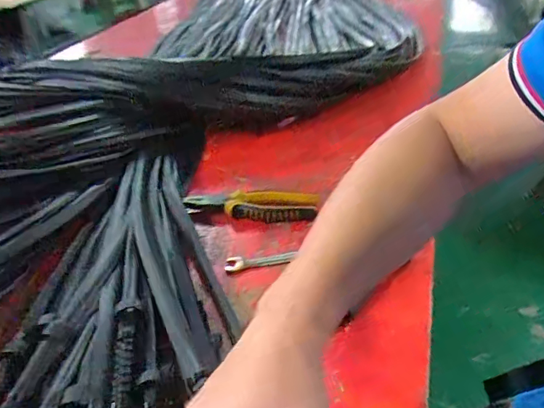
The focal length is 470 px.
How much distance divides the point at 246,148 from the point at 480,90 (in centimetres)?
52.7

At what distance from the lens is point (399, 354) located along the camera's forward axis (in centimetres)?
48.0

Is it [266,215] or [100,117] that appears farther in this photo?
[100,117]

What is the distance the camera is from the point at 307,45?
1466 millimetres

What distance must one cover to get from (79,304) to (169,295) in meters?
0.10

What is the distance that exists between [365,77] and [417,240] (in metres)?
0.71

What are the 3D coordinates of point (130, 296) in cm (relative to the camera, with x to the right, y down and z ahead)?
(-15.0, 9.8, 48.7)

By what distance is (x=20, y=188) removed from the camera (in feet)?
2.39

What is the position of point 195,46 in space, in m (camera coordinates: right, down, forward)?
(-0.213, -0.439, 1.290)

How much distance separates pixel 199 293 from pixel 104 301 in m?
0.11

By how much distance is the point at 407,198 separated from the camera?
385 millimetres

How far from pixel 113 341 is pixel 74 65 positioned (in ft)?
2.22

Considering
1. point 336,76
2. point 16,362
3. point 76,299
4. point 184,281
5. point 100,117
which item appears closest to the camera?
point 16,362

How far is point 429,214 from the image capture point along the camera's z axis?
39.5 centimetres

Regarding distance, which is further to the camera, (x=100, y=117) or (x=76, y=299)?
(x=100, y=117)

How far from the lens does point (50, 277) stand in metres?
0.55

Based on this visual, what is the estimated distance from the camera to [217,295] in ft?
1.81

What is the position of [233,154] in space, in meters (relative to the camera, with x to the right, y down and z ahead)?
(-0.072, -0.093, 0.869)

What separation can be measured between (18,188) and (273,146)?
0.46 m

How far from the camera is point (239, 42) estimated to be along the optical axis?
1380mm

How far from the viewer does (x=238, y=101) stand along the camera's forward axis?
0.82 meters

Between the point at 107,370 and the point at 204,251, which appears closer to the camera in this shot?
the point at 107,370

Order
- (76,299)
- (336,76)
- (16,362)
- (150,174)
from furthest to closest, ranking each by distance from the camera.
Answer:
(336,76), (150,174), (76,299), (16,362)
